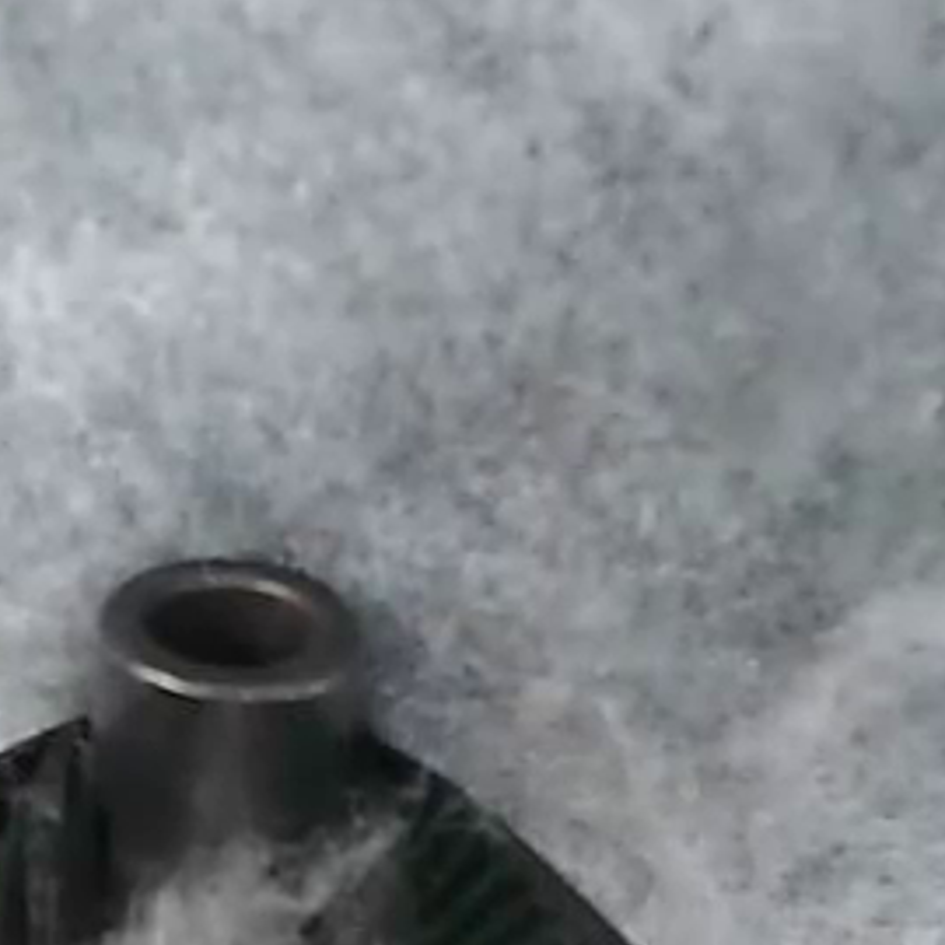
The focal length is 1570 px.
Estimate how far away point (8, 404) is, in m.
0.109
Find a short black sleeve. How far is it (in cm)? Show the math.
Position in the image: (208, 925)
Endpoints: (105, 814), (409, 826)
Size in pixels = √((409 − 105)² + (826 − 814)²) = 304 px
Real size ≈ 2.1 cm
Depth = focal length × real size / size in pixels = 1570 × 2.1 / 304 = 10.8 cm
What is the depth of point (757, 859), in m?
0.123
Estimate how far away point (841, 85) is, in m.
0.097
